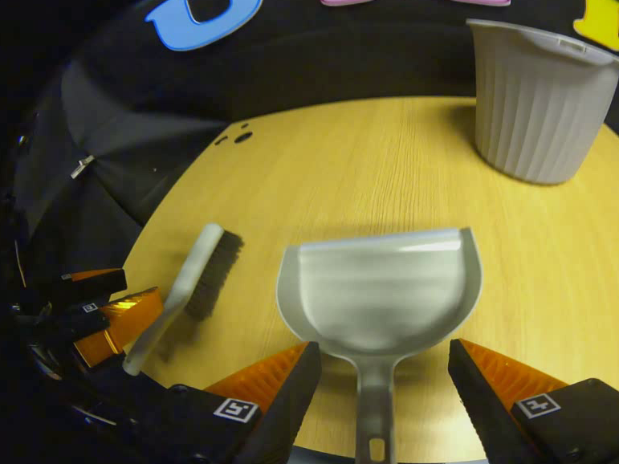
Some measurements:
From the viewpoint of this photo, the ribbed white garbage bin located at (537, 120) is 169 mm away.
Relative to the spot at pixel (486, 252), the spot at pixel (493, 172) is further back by 56 mm.
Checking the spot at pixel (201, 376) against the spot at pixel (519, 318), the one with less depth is the spot at pixel (519, 318).
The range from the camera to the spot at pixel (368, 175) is 352 mm.
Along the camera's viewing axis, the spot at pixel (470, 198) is 268 mm out.
